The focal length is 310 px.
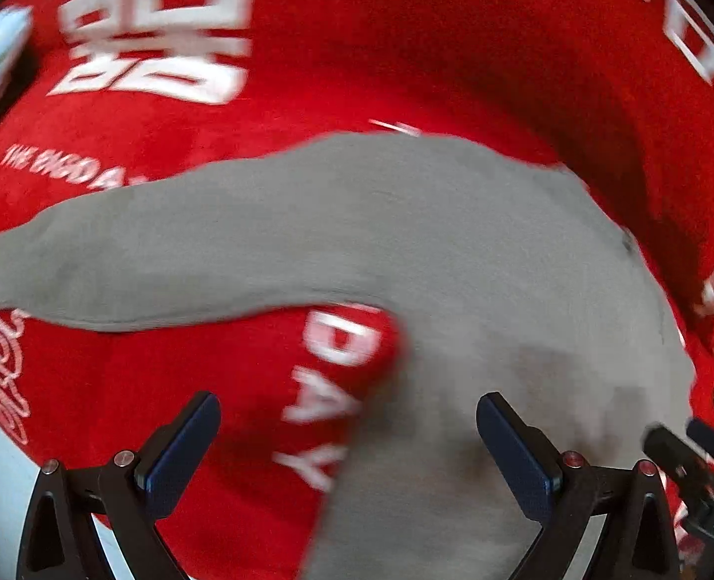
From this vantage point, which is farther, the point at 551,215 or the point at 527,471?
the point at 551,215

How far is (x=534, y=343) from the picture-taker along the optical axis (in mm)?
187

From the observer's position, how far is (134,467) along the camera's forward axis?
0.183 ft

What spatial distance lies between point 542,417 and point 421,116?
0.919ft

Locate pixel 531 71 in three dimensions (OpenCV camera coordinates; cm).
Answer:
(15.1, -18.7, 18.1)

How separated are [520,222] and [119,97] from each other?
0.445m

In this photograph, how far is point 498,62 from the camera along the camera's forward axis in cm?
18.9

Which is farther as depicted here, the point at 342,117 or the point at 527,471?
the point at 342,117

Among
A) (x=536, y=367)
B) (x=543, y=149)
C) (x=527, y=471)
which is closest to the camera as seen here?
(x=527, y=471)

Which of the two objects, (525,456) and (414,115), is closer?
(525,456)

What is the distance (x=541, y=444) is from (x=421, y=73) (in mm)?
291

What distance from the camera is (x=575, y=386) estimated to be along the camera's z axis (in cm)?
18.3

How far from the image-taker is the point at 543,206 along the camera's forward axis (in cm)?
22.4

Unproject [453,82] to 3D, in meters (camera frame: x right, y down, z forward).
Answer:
(0.091, -0.191, 0.227)

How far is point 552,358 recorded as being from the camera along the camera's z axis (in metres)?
0.186

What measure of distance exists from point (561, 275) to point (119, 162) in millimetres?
410

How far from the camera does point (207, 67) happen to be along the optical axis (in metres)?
0.251

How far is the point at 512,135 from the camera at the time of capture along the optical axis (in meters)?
0.250

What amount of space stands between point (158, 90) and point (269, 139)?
0.176 m

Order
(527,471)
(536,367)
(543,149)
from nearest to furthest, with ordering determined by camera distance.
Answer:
(527,471) < (536,367) < (543,149)

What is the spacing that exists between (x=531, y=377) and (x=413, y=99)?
0.261 meters

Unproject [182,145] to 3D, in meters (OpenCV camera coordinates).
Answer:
(-0.159, -0.136, 0.230)

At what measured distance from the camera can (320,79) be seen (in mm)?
255
